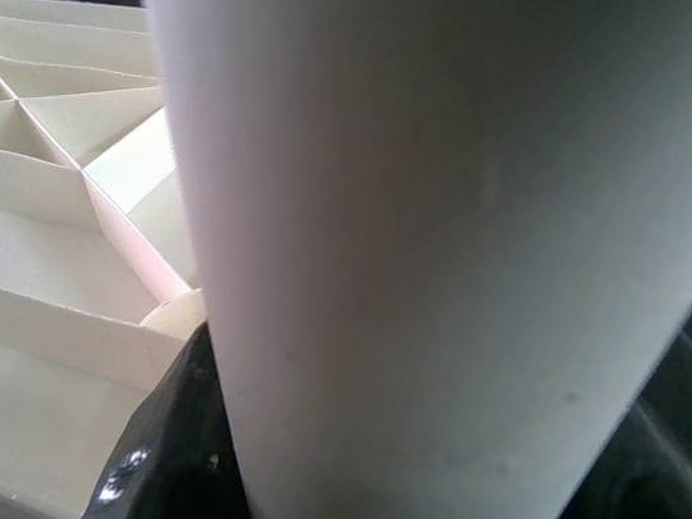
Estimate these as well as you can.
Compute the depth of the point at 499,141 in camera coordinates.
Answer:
About 4.4 cm from the camera.
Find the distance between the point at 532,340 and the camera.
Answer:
Looks like 5.4 cm.
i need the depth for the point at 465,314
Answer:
The depth is 5.2 cm.
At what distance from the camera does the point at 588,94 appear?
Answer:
Around 4.2 cm.
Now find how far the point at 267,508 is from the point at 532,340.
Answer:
About 3.5 cm apart.
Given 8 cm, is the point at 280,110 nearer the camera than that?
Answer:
yes
